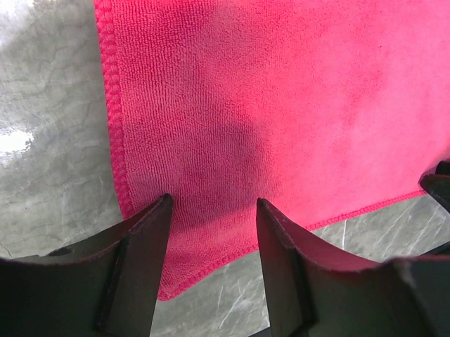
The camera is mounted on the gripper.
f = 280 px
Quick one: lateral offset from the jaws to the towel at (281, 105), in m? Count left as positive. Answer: -0.037
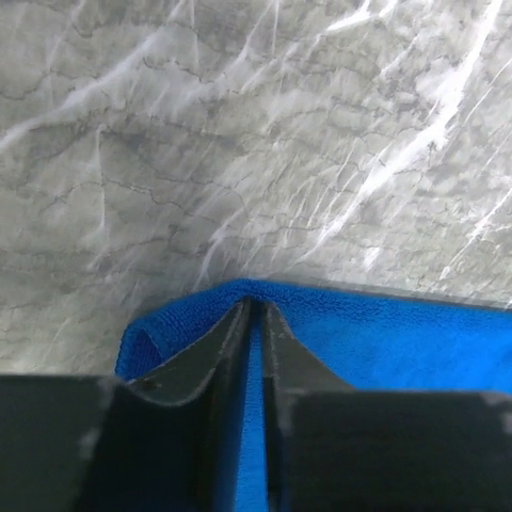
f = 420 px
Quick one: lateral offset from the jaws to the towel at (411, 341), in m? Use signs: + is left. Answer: -0.077
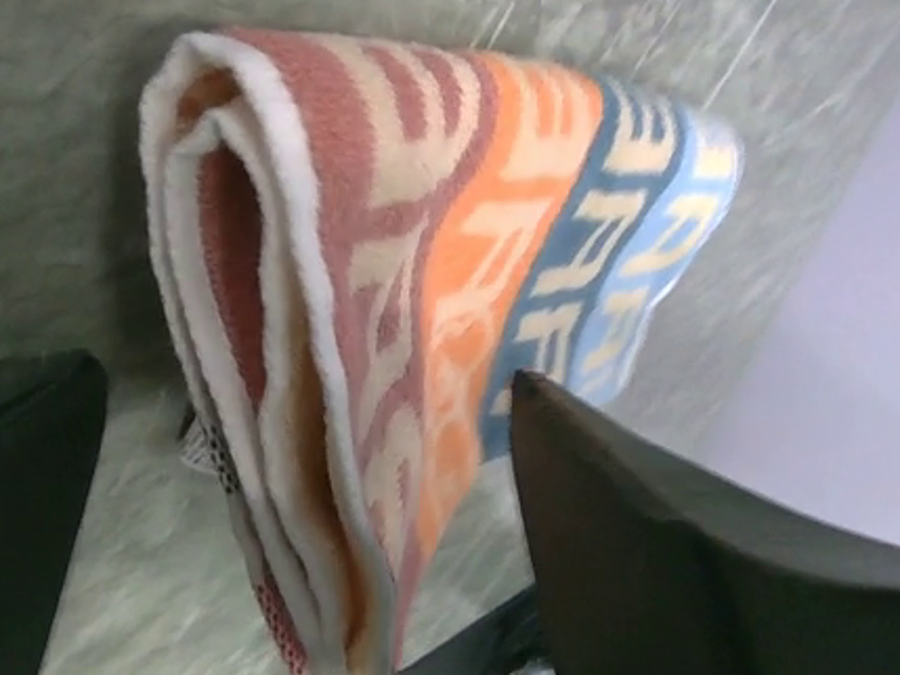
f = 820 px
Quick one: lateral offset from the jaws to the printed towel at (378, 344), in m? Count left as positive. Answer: -0.014
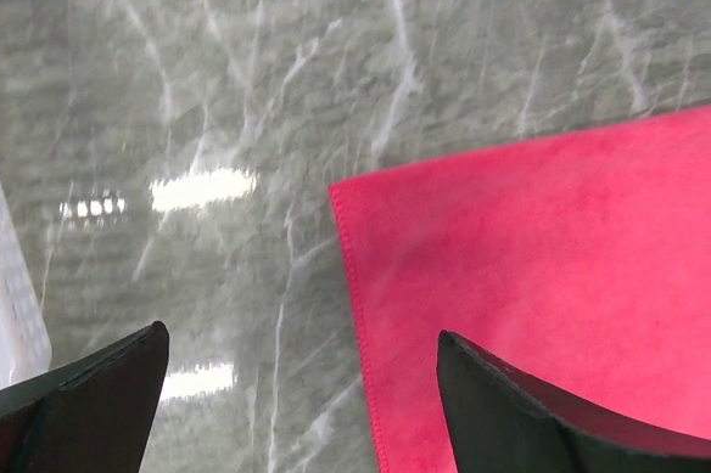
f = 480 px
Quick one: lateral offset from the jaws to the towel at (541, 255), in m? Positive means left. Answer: -0.127
